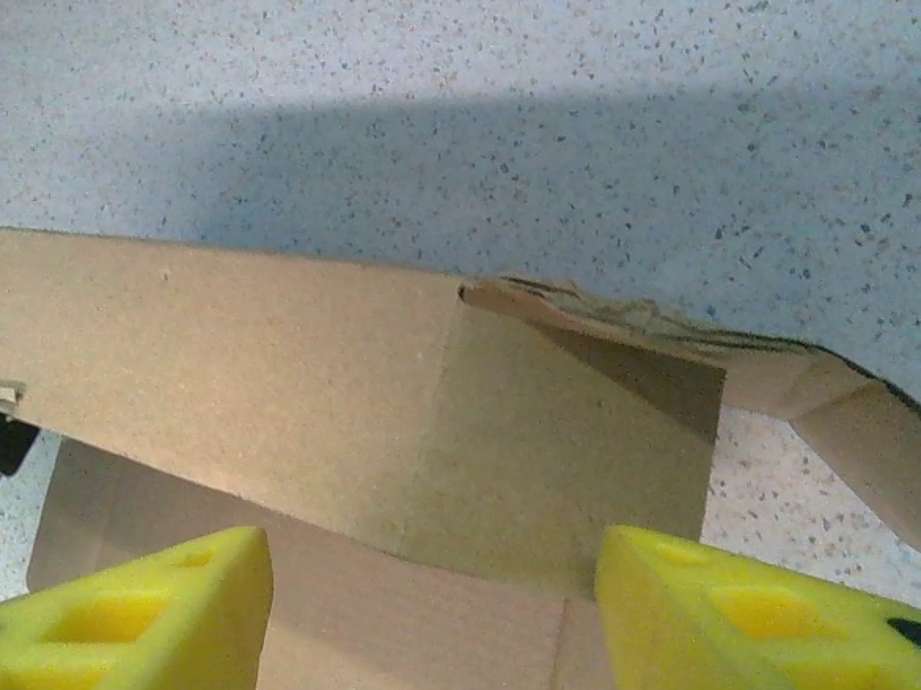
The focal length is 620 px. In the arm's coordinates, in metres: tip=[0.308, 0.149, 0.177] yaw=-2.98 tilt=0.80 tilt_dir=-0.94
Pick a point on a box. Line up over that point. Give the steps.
Box: at (464, 426)
Spot straight below the gripper: (469, 548)
Error right in the picture ≈ -0.001 m
Error up in the picture ≈ 0.021 m
Picture right, in the arm's axes = (cos(yaw), sin(yaw)) = (cos(-2.98), sin(-2.98)) = (-0.987, -0.161)
Picture up, in the arm's axes = (-sin(yaw), cos(yaw)) = (0.161, -0.987)
Move = error right × picture right + error up × picture up = -0.001 × (-0.987, -0.161) + 0.021 × (0.161, -0.987) = (0.004, -0.021) m
Goal = tip + move = (0.308, 0.149) + (0.004, -0.021) = (0.312, 0.128) m
Distance to move = √(0.004² + (-0.021)²) = 0.021 m
Lined up already (within 0.02 m)? 0.021 ≥ 0.02, so no
